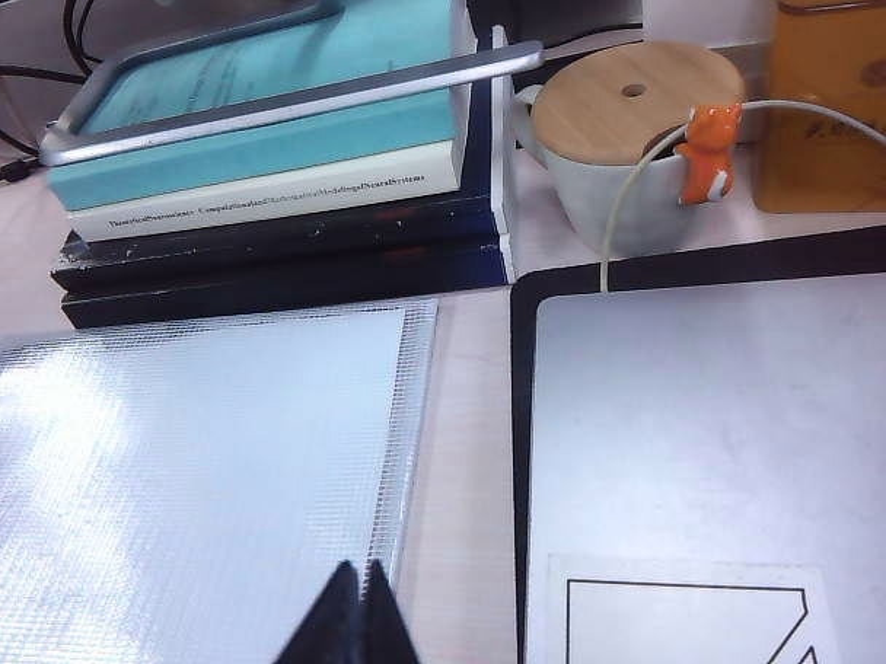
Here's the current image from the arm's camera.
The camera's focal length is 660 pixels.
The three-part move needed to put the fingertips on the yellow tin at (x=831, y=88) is 190 mm right, 9 mm up and 259 mm forward.
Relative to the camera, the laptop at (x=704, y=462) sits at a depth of 255 mm.
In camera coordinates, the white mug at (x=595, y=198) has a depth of 338 mm.
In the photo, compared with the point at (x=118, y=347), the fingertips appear lower.
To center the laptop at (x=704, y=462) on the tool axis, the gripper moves 112 mm right and 101 mm down.
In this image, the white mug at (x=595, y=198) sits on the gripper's right.
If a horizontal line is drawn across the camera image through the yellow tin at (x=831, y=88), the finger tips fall below it.
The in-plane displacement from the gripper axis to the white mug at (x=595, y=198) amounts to 89 mm right and 46 mm down.
